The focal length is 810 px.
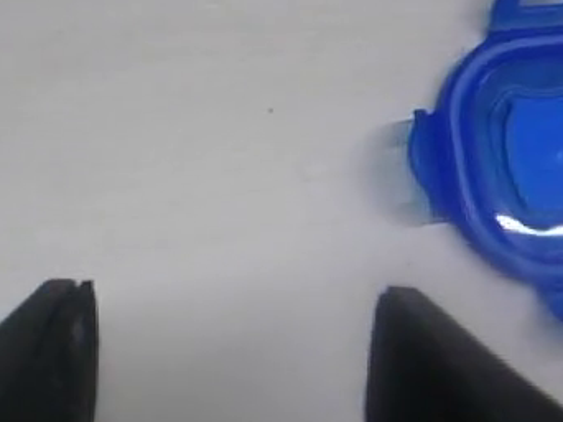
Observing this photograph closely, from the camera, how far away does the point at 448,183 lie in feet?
0.82

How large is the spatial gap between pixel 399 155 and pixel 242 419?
0.302 feet

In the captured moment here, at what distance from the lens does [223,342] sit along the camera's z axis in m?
0.23

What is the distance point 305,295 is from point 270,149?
1.78 inches

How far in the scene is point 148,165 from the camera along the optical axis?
0.784 feet

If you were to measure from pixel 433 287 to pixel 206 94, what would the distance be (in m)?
0.09

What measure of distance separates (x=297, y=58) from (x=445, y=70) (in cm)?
4.9

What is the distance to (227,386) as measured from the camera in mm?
233

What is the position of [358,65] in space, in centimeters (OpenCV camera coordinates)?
(2.4, -4.6, 25.6)

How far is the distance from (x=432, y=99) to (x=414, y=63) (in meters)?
0.01

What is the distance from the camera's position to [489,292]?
25.1 centimetres

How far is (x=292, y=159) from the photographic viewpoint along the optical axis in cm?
24.7

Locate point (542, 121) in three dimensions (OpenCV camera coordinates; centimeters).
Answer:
(8.2, -2.9, 26.0)

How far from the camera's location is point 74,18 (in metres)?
0.24

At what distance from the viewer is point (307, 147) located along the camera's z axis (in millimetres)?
249

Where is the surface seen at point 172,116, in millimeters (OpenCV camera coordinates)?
(-33, -29, 242)

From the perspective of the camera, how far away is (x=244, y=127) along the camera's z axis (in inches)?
9.69

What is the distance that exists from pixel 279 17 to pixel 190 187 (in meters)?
0.06
